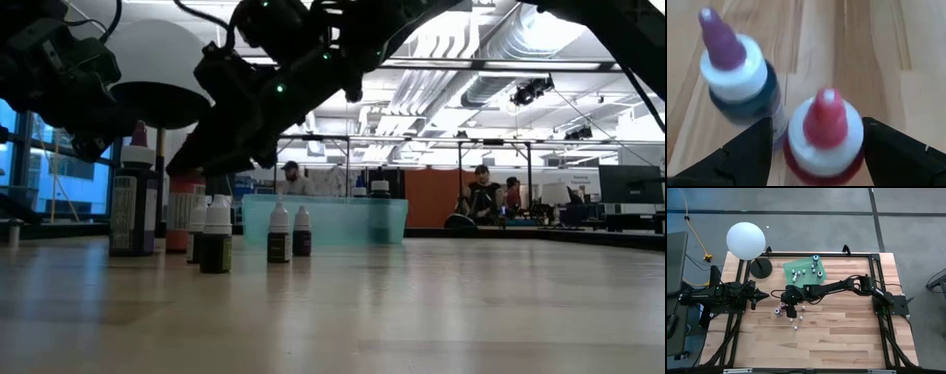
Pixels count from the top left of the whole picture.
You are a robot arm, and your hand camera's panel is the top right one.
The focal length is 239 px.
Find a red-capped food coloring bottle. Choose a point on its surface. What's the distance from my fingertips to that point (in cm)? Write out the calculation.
Where the fingertips would meet: pixel (818, 126), depth ~ 10.9 cm
Red-capped food coloring bottle: pixel (824, 136), depth ~ 8.3 cm
Forward = object depth - fingertip depth = 8.3 - 10.9 = -2.6 cm
Right of the fingertips ~ -0.1 cm
Down from the fingertips ~ -0.1 cm
Straight-line distance = sqrt(forward**2 + right**2 + down**2) = sqrt((-2.6)**2 + (-0.1)**2 + (-0.1)**2) = 2.6 cm
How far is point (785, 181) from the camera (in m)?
0.165
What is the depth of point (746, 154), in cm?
7.0
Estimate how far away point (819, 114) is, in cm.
7.7
